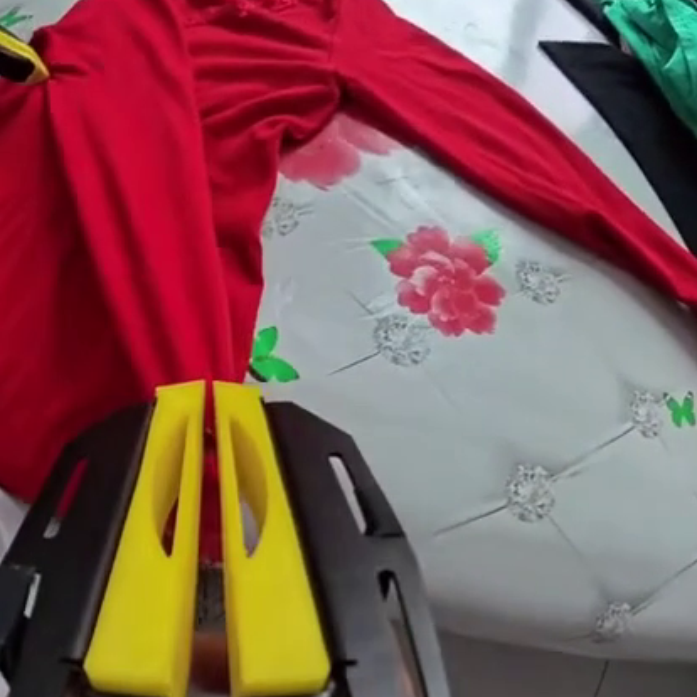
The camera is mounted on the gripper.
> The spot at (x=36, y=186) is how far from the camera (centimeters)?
27.6 centimeters
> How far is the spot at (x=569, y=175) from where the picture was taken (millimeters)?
367 millimeters
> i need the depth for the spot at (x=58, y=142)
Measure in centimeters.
28.4 centimeters
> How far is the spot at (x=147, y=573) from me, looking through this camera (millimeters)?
64 millimeters
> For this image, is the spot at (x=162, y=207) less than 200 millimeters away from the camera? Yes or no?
no
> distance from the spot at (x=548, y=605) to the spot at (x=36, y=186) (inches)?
17.2 inches
